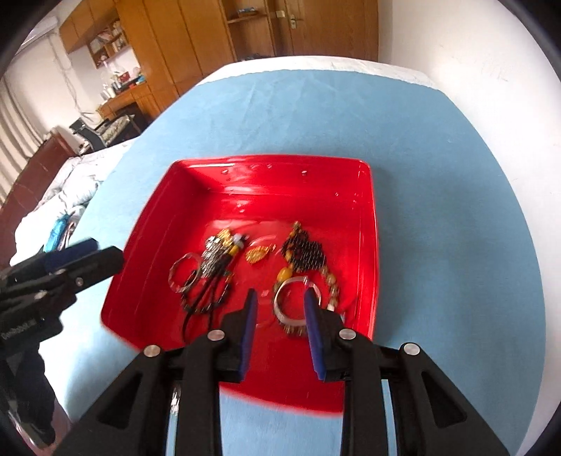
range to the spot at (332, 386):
16 cm.
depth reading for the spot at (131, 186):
36 cm.
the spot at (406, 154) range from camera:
30 cm.
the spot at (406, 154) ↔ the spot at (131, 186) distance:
52 cm.
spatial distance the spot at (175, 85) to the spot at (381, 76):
209 cm.
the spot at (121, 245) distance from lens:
28 cm.
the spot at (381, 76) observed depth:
52 cm.
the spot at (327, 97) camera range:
43 cm.
